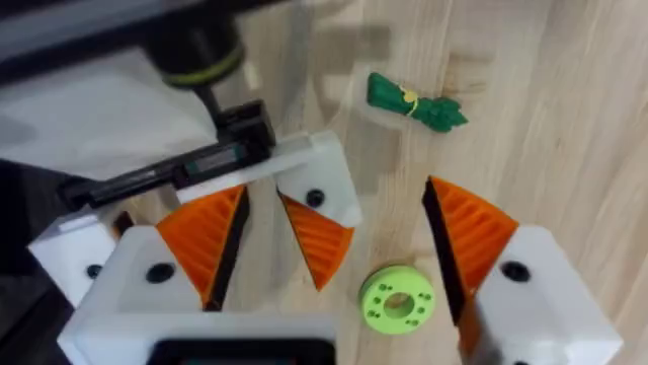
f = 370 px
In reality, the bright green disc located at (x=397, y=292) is 3 in wide.
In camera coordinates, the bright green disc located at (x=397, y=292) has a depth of 18 in.
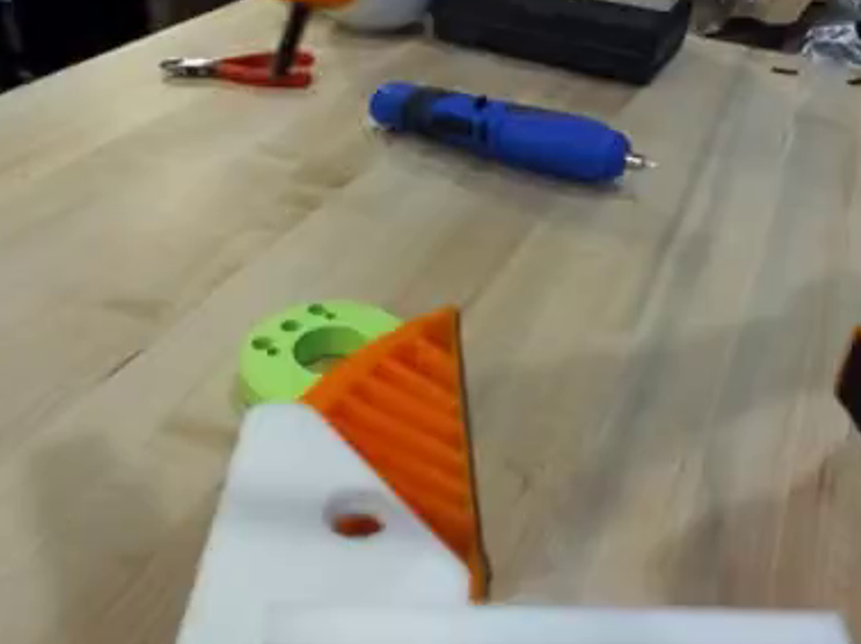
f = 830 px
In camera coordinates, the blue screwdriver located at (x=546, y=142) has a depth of 24 in.
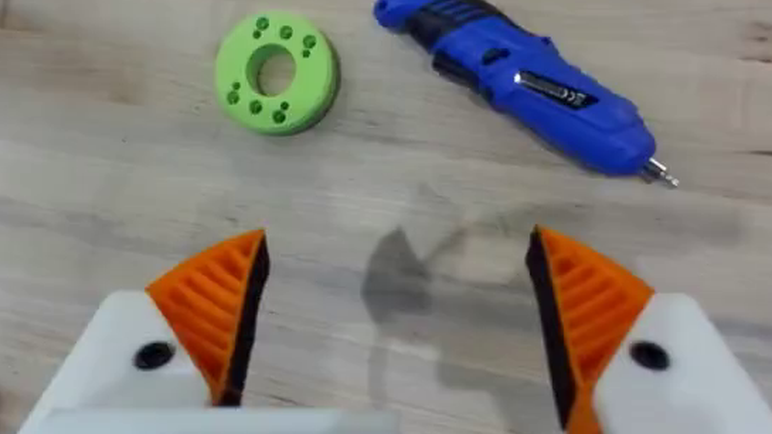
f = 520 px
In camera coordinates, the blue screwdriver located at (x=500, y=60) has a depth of 13 in.
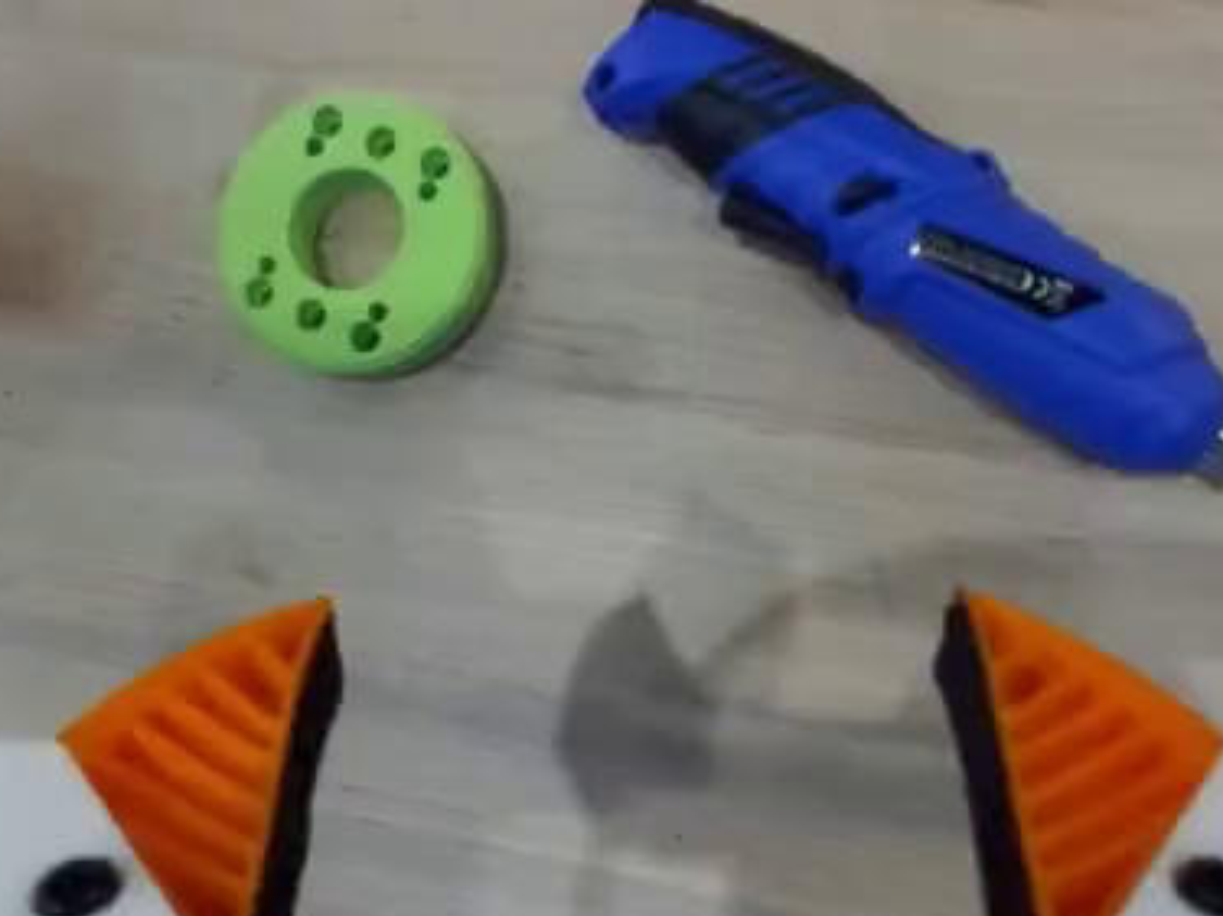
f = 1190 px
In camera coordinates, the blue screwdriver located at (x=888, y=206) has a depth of 13 in.
